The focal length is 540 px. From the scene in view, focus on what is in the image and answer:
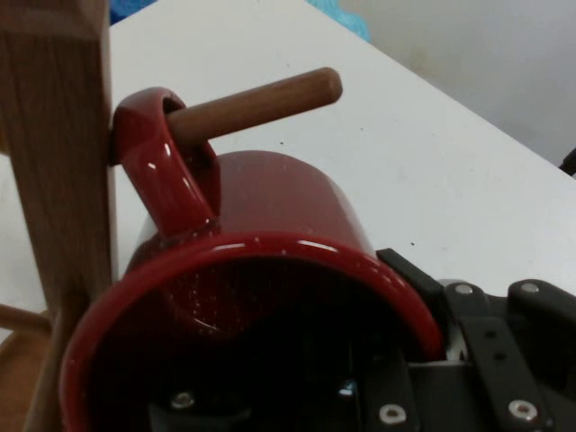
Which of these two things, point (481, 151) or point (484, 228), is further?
point (481, 151)

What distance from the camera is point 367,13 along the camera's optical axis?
3.462 feet

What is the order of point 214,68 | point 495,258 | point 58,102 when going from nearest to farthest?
point 58,102 → point 495,258 → point 214,68

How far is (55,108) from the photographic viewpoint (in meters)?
0.12

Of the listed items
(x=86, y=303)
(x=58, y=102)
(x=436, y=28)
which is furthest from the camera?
(x=436, y=28)

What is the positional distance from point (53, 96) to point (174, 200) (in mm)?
34

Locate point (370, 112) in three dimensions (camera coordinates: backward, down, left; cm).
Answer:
(-57.1, -10.8, -8.6)

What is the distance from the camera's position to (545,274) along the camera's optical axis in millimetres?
505

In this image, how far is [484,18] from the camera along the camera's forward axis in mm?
953

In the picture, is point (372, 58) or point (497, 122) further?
point (497, 122)

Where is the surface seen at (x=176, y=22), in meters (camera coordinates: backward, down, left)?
(-0.574, -0.202, 0.117)

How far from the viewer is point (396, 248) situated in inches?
18.97

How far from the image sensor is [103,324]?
0.407ft

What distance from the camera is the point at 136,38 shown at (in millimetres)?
548

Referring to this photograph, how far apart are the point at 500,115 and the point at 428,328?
1.04 m

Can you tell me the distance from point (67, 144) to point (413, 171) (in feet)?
1.46

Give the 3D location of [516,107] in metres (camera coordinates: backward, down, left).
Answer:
(-1.042, -0.205, -0.431)

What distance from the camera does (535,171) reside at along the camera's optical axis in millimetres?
581

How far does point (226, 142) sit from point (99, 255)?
1.117ft

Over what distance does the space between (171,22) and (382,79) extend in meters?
0.23

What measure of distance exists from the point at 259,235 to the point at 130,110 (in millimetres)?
51

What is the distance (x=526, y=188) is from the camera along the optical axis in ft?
1.85

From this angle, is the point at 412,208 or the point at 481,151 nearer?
the point at 412,208
